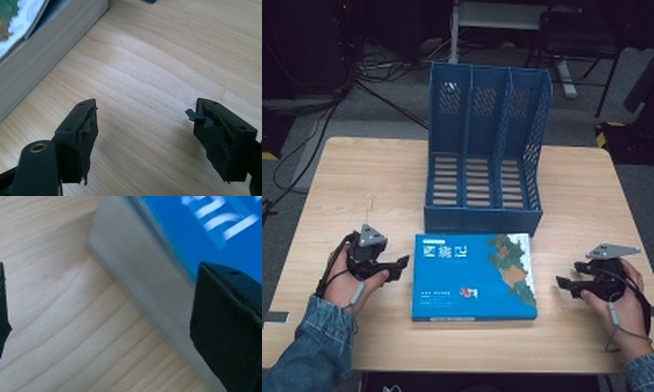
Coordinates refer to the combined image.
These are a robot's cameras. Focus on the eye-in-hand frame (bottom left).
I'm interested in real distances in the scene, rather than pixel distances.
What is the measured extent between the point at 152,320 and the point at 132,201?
55mm

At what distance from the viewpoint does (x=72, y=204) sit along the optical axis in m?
0.19

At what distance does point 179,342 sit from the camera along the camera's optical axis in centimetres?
15.4

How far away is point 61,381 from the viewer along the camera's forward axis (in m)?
0.14

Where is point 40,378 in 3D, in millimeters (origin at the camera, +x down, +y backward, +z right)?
(35, -137, -38)

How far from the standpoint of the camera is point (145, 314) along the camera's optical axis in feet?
0.53

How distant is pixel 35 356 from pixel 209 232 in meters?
0.09

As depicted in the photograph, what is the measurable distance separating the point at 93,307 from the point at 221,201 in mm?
70

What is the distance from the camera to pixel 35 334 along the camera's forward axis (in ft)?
0.48

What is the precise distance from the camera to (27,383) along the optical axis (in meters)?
0.14

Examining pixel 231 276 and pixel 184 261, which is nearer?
pixel 231 276

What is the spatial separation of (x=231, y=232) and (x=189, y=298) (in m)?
0.03

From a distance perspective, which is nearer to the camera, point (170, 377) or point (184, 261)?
point (184, 261)

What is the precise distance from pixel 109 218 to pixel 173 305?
0.150ft

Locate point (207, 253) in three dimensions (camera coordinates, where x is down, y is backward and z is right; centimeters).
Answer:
(-1.5, -13.1, 2.7)

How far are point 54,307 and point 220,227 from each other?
0.08 metres

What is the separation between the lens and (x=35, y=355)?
14.1 centimetres

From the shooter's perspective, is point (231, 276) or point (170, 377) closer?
point (231, 276)

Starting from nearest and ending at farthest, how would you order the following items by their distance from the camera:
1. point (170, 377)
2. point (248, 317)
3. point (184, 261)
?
point (248, 317), point (184, 261), point (170, 377)

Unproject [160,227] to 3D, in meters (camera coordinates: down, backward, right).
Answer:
(-0.024, -0.129, 0.010)

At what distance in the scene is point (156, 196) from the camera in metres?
0.13

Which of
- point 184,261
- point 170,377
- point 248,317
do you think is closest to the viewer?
point 248,317

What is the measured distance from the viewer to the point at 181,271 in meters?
0.13
